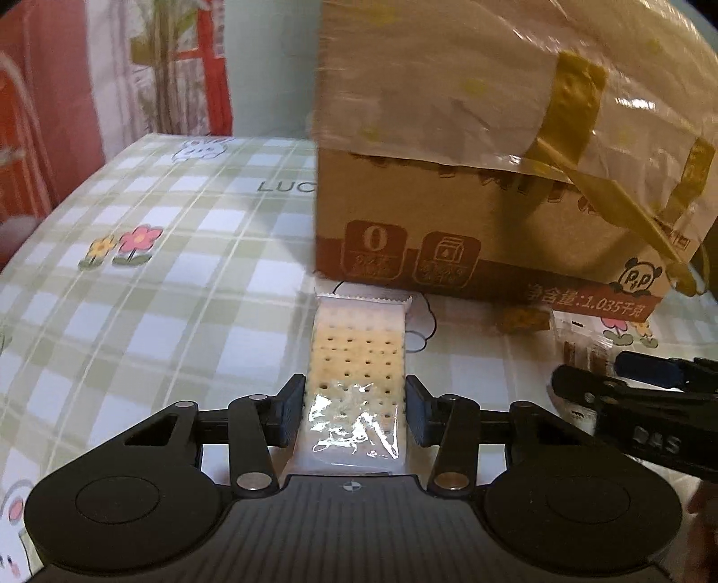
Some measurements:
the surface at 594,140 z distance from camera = 12.1 centimetres
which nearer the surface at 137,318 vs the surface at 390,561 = The surface at 390,561
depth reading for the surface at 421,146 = 14.1 centimetres
